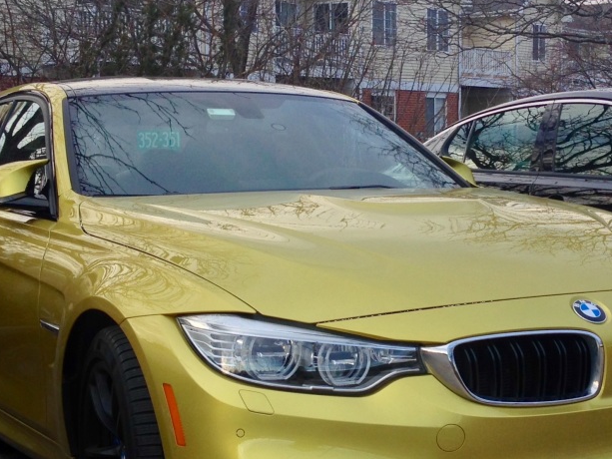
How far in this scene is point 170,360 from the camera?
285 centimetres

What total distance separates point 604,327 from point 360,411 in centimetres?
70

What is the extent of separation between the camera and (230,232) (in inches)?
131

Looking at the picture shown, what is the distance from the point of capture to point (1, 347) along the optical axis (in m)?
4.05

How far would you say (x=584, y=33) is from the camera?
17.3 metres

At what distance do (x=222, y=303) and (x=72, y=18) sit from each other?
8.06 metres

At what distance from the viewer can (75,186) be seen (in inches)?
158

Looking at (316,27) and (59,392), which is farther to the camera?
(316,27)

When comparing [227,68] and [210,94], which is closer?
[210,94]

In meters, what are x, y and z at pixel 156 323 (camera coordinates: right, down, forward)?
(-0.38, 0.24, 2.95)

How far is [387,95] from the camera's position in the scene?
13.0 meters

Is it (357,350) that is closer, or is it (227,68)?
(357,350)

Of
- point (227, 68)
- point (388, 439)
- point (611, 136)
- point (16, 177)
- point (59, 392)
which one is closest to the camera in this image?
point (388, 439)

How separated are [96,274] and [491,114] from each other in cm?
400

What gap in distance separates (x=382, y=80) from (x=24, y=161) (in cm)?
855

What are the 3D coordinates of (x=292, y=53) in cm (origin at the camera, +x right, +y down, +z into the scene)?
(-14, -189, 1232)

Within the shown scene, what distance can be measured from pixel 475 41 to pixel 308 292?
15.7 m

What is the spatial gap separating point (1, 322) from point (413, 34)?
13.6 meters

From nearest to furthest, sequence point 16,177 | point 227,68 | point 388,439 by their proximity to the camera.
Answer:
1. point 388,439
2. point 16,177
3. point 227,68

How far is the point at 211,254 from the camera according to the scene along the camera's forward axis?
123 inches

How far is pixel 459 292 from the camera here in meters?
2.93

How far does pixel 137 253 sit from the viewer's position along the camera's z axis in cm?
332

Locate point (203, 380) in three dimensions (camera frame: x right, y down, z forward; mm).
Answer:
(-246, 365, 2763)
